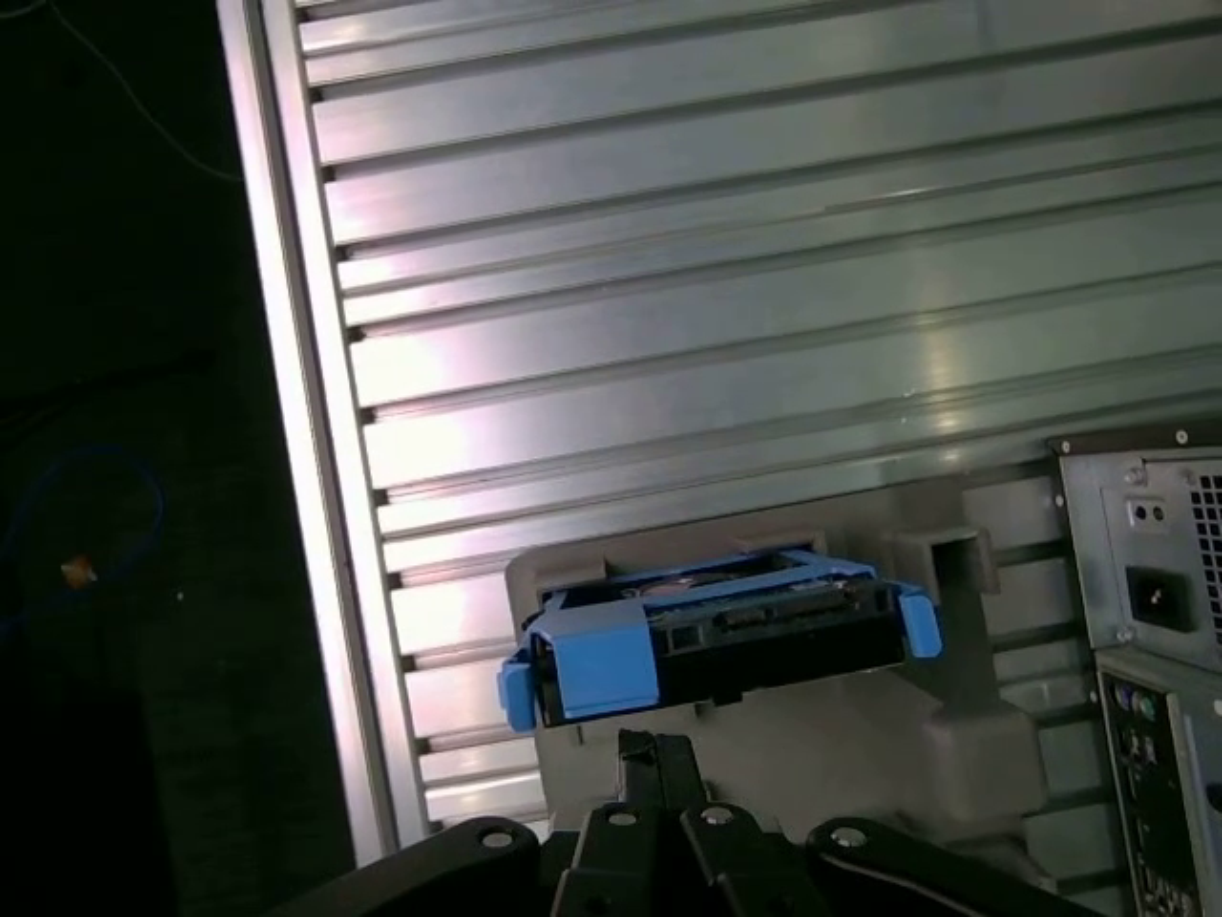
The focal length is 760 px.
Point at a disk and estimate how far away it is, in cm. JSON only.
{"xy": [718, 642], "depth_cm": 20.4}
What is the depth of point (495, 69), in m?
0.363
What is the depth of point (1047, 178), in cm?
36.5
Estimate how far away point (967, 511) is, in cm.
36.0
